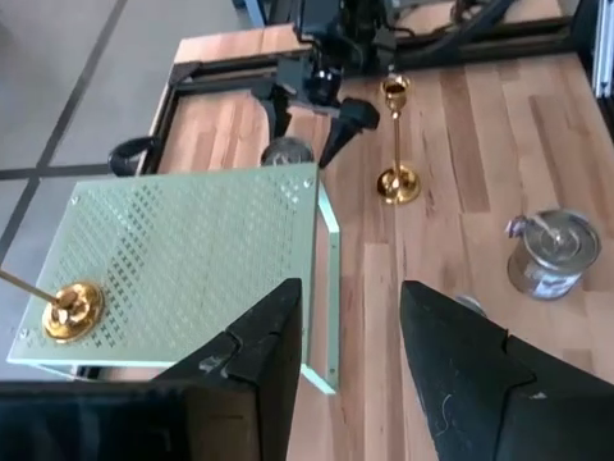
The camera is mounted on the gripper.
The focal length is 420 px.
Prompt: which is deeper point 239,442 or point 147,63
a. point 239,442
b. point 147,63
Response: b

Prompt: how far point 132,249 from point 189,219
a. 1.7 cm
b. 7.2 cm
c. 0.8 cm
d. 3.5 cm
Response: b

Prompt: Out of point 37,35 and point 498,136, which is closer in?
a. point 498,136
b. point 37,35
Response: a

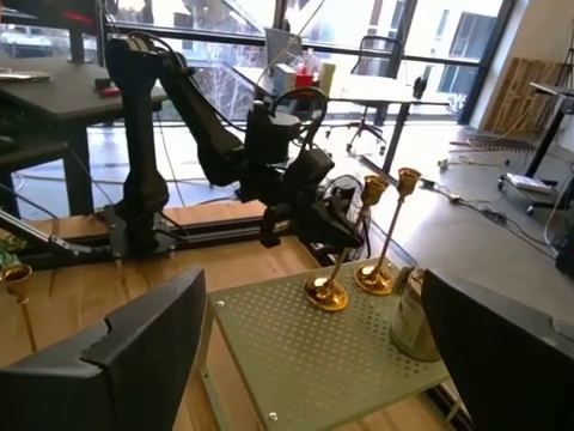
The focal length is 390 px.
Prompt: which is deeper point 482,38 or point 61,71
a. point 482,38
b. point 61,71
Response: a

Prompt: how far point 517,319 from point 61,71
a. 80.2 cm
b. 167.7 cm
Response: b

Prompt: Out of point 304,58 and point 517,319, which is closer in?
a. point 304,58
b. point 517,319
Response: b

